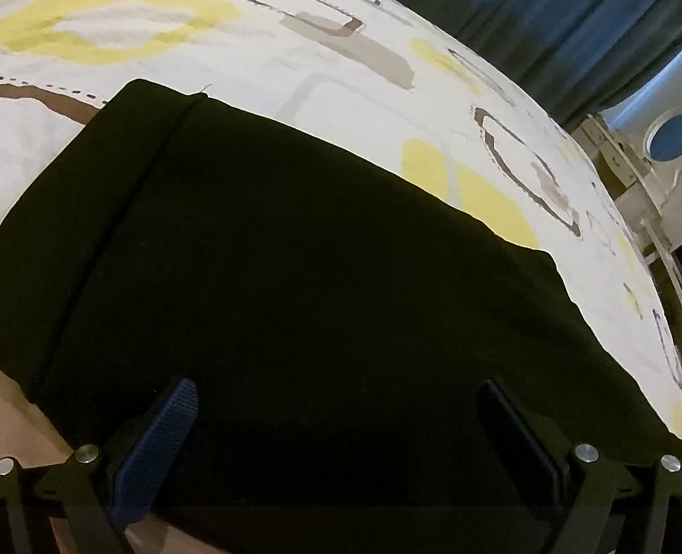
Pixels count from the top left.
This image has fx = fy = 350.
Operator: Guess how far the surface at (x=312, y=167) is from the lens. [centimetres] Digits only.
Robot: 16.5
Operator: Guess how far the surface at (x=393, y=331) is from the lens. [centimetres] Digits only.
Robot: 15.5
Operator: Guess how far the surface at (x=244, y=28) is from the lens. [centimetres] Digits only.
Robot: 28.6
Operator: Guess how far the surface at (x=397, y=102) is from the lens. [centimetres] Digits only.
Robot: 34.3
